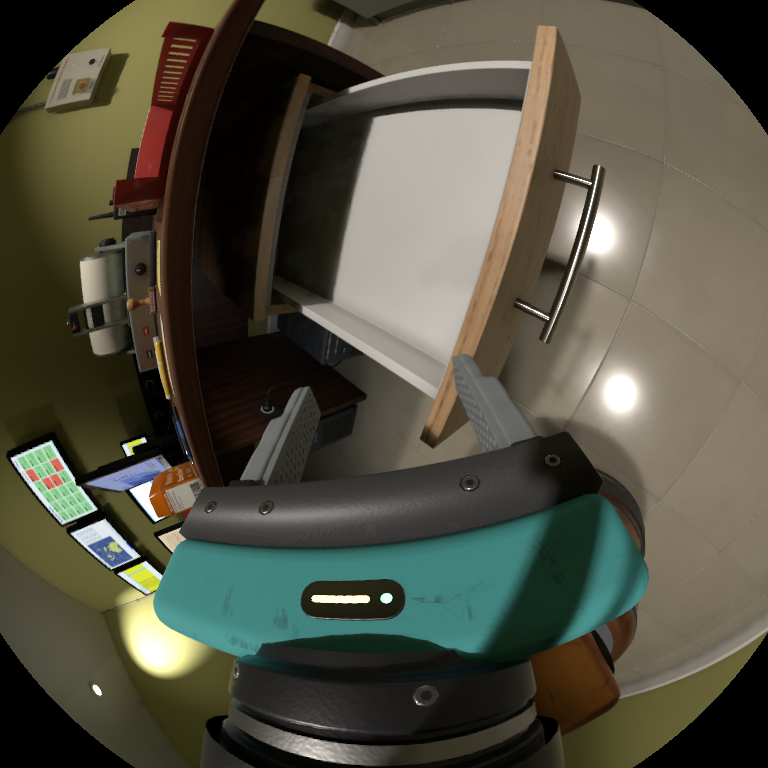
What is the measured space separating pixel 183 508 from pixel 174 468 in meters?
0.187

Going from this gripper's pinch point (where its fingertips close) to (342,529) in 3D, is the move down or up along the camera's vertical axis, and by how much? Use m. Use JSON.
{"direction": "down", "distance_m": 0.030}

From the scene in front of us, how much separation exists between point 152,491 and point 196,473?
10.0 centimetres

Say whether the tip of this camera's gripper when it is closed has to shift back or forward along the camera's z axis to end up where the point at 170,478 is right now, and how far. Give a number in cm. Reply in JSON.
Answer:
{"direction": "forward", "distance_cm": 25.6}

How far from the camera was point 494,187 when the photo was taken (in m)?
0.216

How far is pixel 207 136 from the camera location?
157 mm

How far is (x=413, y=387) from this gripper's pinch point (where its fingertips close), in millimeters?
855

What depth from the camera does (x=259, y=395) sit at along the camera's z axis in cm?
100.3

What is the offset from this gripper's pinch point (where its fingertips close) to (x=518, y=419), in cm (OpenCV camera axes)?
(4.7, 1.1, -6.5)

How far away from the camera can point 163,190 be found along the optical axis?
18.6cm

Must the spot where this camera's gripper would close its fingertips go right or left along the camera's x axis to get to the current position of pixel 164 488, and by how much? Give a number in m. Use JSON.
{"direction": "left", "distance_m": 0.383}

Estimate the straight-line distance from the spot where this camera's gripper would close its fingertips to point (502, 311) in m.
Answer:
0.124

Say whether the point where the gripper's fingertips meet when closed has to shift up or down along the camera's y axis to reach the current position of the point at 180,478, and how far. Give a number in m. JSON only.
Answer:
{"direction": "down", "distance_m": 0.176}

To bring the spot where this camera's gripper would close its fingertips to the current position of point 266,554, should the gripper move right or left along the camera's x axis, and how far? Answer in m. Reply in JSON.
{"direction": "left", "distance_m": 0.025}

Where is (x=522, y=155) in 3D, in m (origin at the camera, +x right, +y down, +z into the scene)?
(0.096, -0.158, 0.127)

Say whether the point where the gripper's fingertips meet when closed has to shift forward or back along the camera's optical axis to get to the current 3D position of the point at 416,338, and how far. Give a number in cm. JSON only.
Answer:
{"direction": "forward", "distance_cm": 18.4}

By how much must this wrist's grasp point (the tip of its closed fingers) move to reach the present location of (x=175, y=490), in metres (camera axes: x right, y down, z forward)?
(-0.366, 0.186, 0.210)

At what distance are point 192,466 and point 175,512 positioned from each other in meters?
0.144

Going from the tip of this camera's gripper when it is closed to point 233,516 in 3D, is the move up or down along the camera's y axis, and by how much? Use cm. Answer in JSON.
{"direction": "down", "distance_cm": 3.4}

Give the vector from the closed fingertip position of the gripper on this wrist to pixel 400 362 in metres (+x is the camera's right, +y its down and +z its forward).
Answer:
(0.018, -0.025, 0.143)
